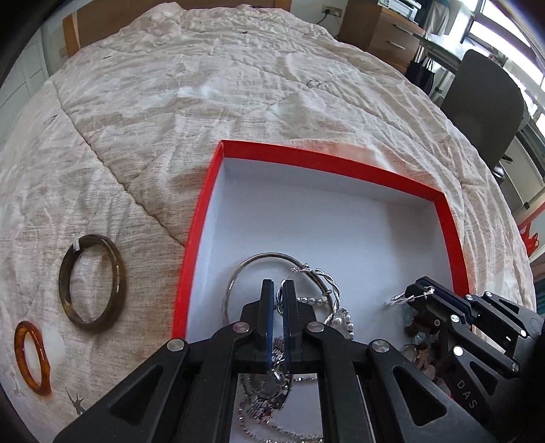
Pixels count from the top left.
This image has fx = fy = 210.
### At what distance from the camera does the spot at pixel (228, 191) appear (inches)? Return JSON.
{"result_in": 5.9}

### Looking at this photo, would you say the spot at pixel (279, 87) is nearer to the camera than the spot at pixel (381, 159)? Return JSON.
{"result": false}

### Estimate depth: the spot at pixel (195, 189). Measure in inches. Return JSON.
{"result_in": 5.8}

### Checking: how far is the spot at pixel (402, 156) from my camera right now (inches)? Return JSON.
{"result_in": 8.0}

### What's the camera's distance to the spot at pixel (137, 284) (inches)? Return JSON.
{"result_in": 4.4}

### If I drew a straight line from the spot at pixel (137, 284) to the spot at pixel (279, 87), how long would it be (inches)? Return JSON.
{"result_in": 12.0}

